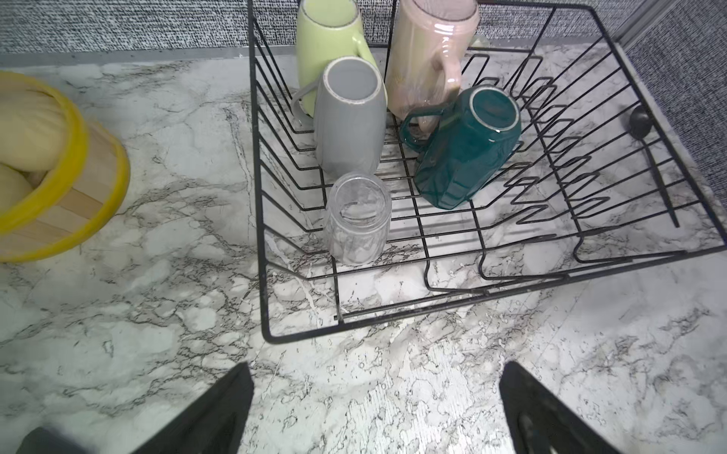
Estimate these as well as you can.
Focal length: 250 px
[request] Quick one: gripper-relative move to the pink mug at pixel 435,29, all three components?
A. left by 61 millimetres, then down by 140 millimetres, then forward by 234 millimetres
B. left by 61 millimetres, then up by 140 millimetres, then forward by 234 millimetres
C. right by 61 millimetres, then down by 140 millimetres, then forward by 234 millimetres
D. right by 61 millimetres, then up by 140 millimetres, then forward by 234 millimetres
[reply] D. right by 61 millimetres, then up by 140 millimetres, then forward by 234 millimetres
[request] how far left or right do the fingers have to go to be in line with the dark teal mug at pixel 468,147
A. right by 88 millimetres
B. left by 88 millimetres
[reply] A. right by 88 millimetres
[request] I'm the arm. In my wrist camera, how far is the dark teal mug at pixel 468,147 above or below where I'm pointing?
A. down by 48 millimetres
B. up by 48 millimetres
[reply] B. up by 48 millimetres
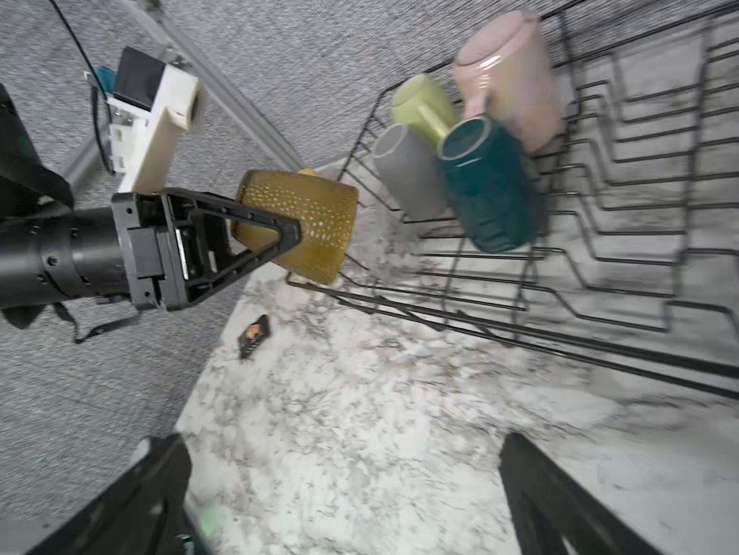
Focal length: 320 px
[request] Quick one: gripper-relative move to the dark teal mug at pixel 495,199, all three components?
A. left by 128 millimetres, then down by 21 millimetres, then forward by 209 millimetres
B. right by 128 millimetres, then up by 21 millimetres, then forward by 209 millimetres
C. left by 128 millimetres, then up by 21 millimetres, then forward by 209 millimetres
D. right by 128 millimetres, then down by 21 millimetres, then forward by 209 millimetres
[reply] B. right by 128 millimetres, then up by 21 millimetres, then forward by 209 millimetres
[request] how far left or right do the fingers have to go to be in line with the amber tumbler at pixel 319,201
(in mm)
[reply] Left by 19 millimetres.
[request] I'm the arm. In my wrist camera, how far is the amber tumbler at pixel 319,201 above or below where I'm pointing?
A. down by 32 millimetres
B. up by 32 millimetres
[reply] B. up by 32 millimetres
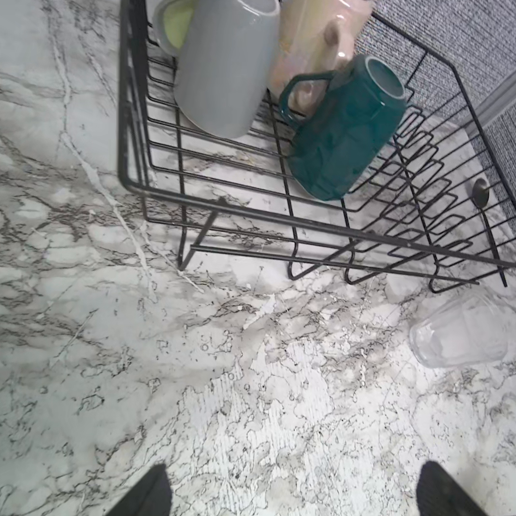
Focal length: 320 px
[request] Quick one: gripper-relative move to the rack at pixel 218,188, all three components?
A. right by 70 millimetres, then down by 32 millimetres, then forward by 273 millimetres
B. left by 70 millimetres, then up by 32 millimetres, then forward by 273 millimetres
C. left by 70 millimetres, then down by 32 millimetres, then forward by 273 millimetres
D. right by 70 millimetres, then up by 32 millimetres, then forward by 273 millimetres
[reply] B. left by 70 millimetres, then up by 32 millimetres, then forward by 273 millimetres
[request] how far left or right do the fingers have to go to be in line with the dark teal mug at pixel 337,141
A. right by 47 millimetres
B. left by 47 millimetres
[reply] A. right by 47 millimetres
[request] I'm the arm. In my wrist camera, how far is the dark teal mug at pixel 337,141 above or below where I'm pointing?
A. up by 72 millimetres
B. down by 72 millimetres
[reply] A. up by 72 millimetres
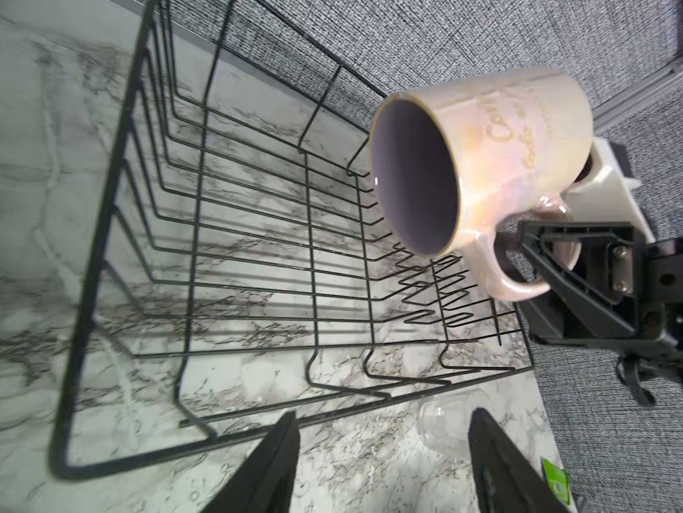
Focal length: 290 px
[request] Quick one: gripper-relative move to the pale pink mug at pixel 480,145, all three components?
A. left by 45 millimetres, then up by 74 millimetres, then forward by 75 millimetres
B. right by 45 millimetres, then down by 74 millimetres, then forward by 75 millimetres
C. left by 45 millimetres, then down by 74 millimetres, then forward by 75 millimetres
D. right by 45 millimetres, then up by 74 millimetres, then forward by 75 millimetres
[reply] D. right by 45 millimetres, then up by 74 millimetres, then forward by 75 millimetres
[request] how far left or right do the fingers have to go to be in line with the rack at pixel 249,262
A. right by 128 millimetres
B. left by 128 millimetres
[reply] B. left by 128 millimetres
